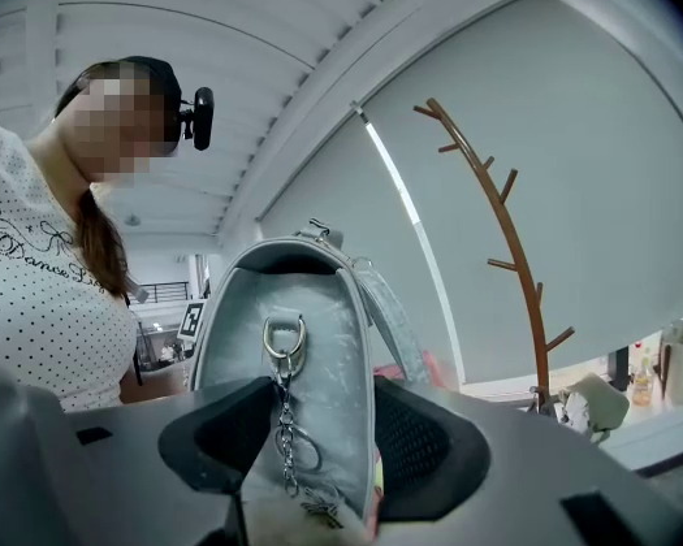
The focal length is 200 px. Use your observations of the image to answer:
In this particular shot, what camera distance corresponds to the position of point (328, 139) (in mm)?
1440

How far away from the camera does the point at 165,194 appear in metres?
1.60

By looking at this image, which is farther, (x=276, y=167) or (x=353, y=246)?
(x=276, y=167)

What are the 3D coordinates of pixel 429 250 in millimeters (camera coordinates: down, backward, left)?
(-122, -1010, -470)

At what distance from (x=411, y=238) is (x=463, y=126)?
66.6 cm

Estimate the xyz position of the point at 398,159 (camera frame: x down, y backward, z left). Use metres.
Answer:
(-0.677, -1.080, -0.350)

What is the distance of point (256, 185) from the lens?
1.91 meters

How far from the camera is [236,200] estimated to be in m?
2.14

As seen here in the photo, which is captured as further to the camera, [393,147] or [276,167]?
[276,167]

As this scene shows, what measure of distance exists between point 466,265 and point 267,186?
1917 mm

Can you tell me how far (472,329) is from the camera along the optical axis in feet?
2.85

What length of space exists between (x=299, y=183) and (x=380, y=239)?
40.21 inches

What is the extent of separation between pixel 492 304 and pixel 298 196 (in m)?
1.68

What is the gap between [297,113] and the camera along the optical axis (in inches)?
51.01

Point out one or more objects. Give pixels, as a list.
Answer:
- metal ring (284, 336)

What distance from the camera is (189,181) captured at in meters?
1.62

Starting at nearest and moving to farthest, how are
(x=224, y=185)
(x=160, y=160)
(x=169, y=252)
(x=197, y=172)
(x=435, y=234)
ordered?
(x=435, y=234)
(x=160, y=160)
(x=197, y=172)
(x=224, y=185)
(x=169, y=252)

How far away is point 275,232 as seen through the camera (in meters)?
2.06
